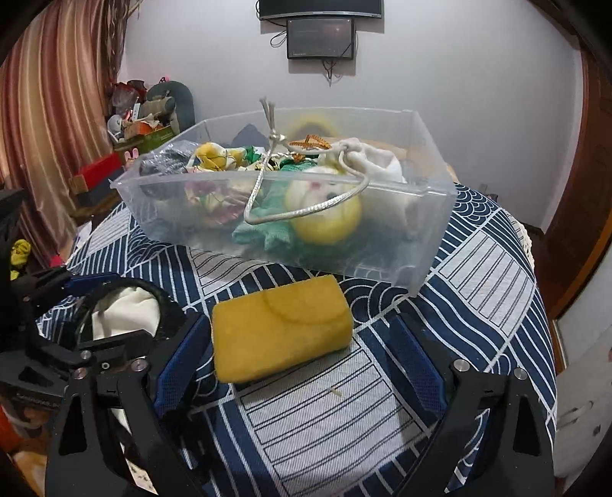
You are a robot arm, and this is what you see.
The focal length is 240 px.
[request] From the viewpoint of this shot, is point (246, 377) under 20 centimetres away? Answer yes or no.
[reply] yes
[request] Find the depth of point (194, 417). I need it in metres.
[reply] 0.09 metres
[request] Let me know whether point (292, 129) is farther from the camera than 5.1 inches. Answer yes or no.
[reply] yes
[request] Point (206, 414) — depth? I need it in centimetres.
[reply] 10 centimetres
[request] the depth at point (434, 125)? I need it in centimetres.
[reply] 115 centimetres
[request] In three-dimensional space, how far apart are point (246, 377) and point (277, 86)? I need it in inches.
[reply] 63 inches
